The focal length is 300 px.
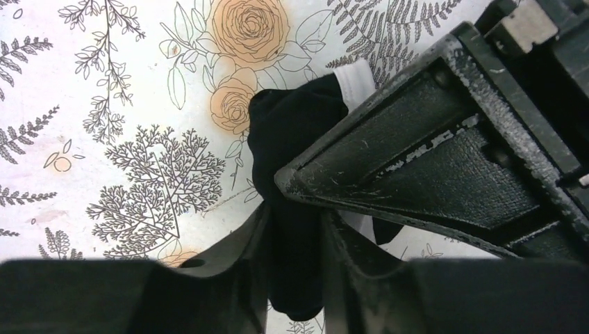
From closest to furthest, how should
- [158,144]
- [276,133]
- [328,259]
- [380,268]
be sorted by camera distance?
[380,268] → [328,259] → [276,133] → [158,144]

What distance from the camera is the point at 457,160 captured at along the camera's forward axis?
0.094 m

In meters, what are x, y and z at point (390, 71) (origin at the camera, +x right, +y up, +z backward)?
(0.054, 0.058, -0.175)

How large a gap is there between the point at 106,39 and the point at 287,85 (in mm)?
89

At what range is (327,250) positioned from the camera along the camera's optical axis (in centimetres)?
9.9

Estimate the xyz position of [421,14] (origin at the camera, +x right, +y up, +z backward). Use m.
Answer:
(0.072, 0.090, -0.171)

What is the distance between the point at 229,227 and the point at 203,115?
65mm

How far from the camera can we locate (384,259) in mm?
77

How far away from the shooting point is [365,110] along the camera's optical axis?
9.8 cm

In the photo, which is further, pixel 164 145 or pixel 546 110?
pixel 164 145

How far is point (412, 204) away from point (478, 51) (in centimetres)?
5.2

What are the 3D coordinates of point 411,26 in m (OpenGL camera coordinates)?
(0.066, 0.083, -0.172)

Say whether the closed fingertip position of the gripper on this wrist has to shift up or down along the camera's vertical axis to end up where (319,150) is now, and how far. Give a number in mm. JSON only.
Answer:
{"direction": "up", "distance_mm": 26}

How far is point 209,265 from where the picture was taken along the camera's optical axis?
0.072 m

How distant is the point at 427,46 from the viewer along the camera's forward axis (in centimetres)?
17.6

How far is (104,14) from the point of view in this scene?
13.8 cm

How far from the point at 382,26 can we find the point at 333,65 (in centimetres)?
3.5

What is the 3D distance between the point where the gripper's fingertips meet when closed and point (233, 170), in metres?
0.044

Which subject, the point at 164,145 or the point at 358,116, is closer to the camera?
the point at 358,116

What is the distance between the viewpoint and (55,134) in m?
0.144

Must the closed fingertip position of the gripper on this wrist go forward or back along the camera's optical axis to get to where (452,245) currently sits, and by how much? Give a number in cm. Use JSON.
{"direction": "forward", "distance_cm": 6.6}

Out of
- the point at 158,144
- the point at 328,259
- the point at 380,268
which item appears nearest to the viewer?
the point at 380,268

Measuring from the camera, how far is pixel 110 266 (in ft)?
0.111

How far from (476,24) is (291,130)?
0.077 m

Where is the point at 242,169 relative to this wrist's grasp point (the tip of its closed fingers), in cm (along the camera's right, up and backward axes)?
(-3.0, 1.9, -1.9)

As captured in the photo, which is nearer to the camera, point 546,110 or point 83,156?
point 546,110

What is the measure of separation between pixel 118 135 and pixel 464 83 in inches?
6.01
